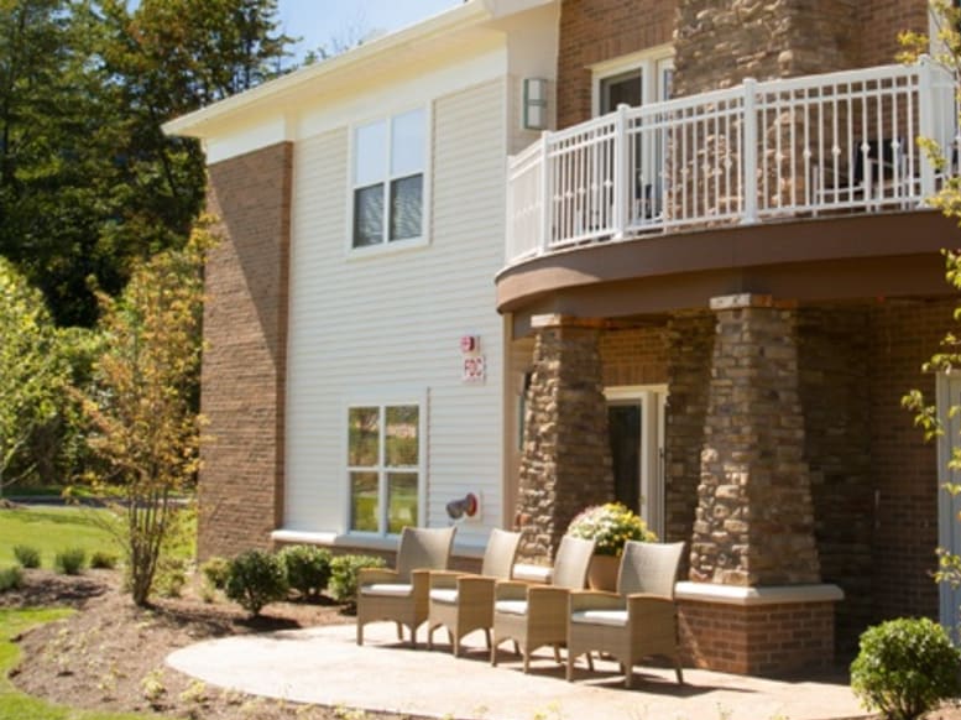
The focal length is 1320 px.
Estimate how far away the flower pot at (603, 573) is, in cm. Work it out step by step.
Edges: (603, 554), (603, 591)
True size ≈ 31.8 cm
Size in pixels = 591 − 554 = 37 px
Depth = focal length × true size / size in pixels = 1320 × 31.8 / 37 = 1134.5 cm
